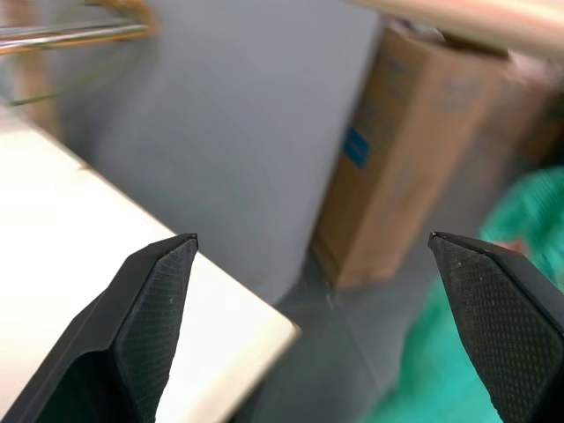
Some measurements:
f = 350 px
(1) I want to know how far pixel (137, 272) is from the camera. I need it in cm.
Solution: 7.4 centimetres.
(2) Please tell me the depth of pixel (65, 344) as seen from the camera. I need it in cm.
Solution: 6.1 centimetres.
(3) what's the real distance pixel (527, 270) to pixel (157, 255)
I need it in cm.
Solution: 8.1 centimetres.
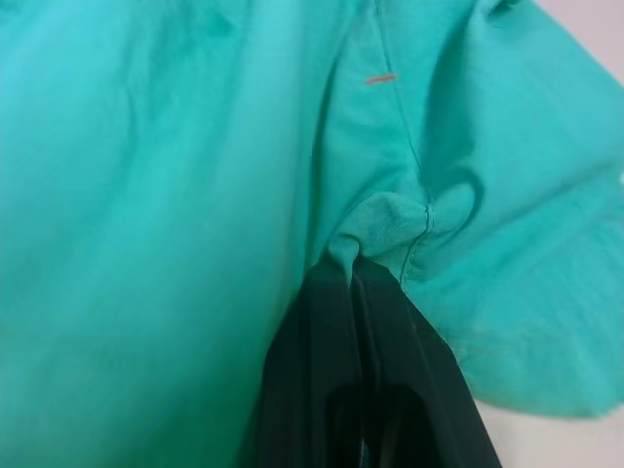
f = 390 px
(4) I want to know how far pixel (571, 301) is from the camera. I need it in cm.
Solution: 10.0 centimetres.
(5) Please tell me the depth of pixel (430, 376) as seen from the camera. I need it in cm.
Solution: 6.0 centimetres.
(6) what's the real distance pixel (566, 411) to pixel (215, 224)
I need it in cm.
Solution: 9.4 centimetres.
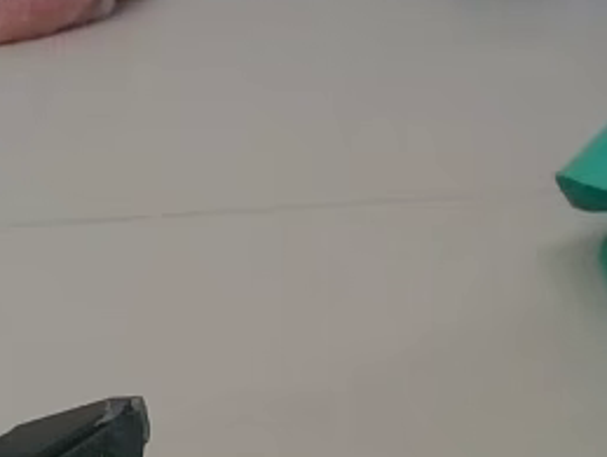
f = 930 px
(7) I want to know how far pixel (62, 219) is from the camera. I need it in cm.
Solution: 35.3 centimetres.
(8) Please tell me the depth of pixel (430, 214) as seen from the camera. I need it in cm.
Solution: 30.6 centimetres.
(9) what's the real distance pixel (430, 214) to pixel (505, 3)
I need it in cm.
Solution: 25.9 centimetres.
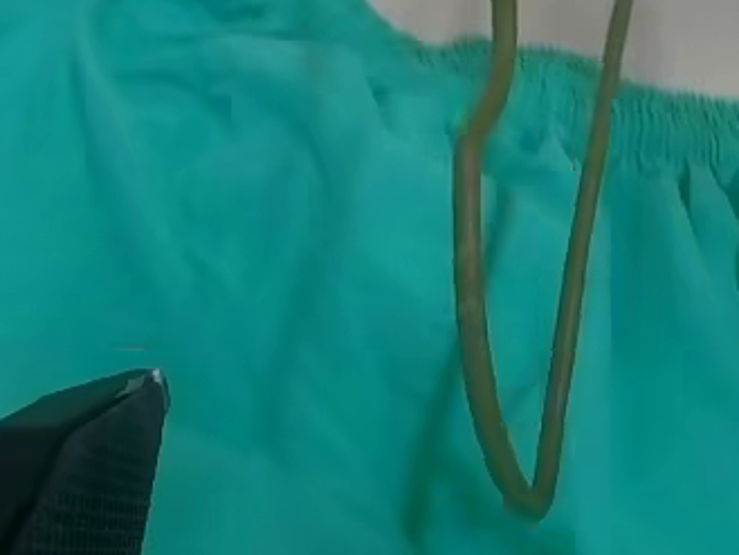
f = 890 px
(10) I want to know how far pixel (681, 455) is from the camera. I need it in cm.
Solution: 19.8 centimetres.
(11) Please tell me the depth of pixel (639, 246) as seen from the camera. I need it in cm.
Solution: 24.1 centimetres.
(12) what's the real distance pixel (681, 455) to pixel (144, 470)
I need it in cm.
Solution: 14.0 centimetres.
